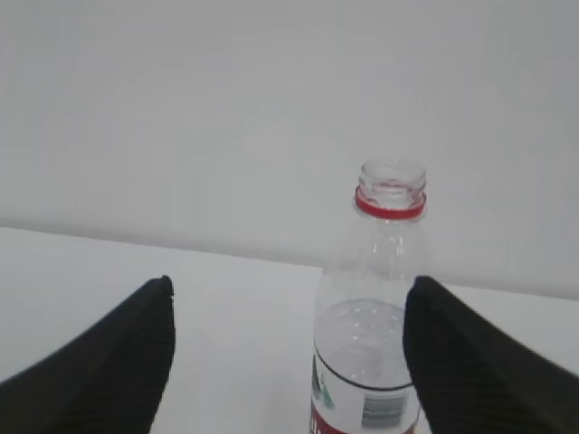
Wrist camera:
| deeper object, pixel 268,165 vs the bottle seen at 375,308 | Pixel 268,165. |
| depth diff pixel 224,405 - pixel 388,321 | 13.7 cm. |
| pixel 174,254 distance from lens | 53.0 cm. |
| d(the bottle seen at 375,308, pixel 224,405) | 19.8 cm. |
| depth of pixel 241,324 | 42.8 cm. |
| depth separation pixel 416,102 to pixel 179,135 | 6.5 cm. |
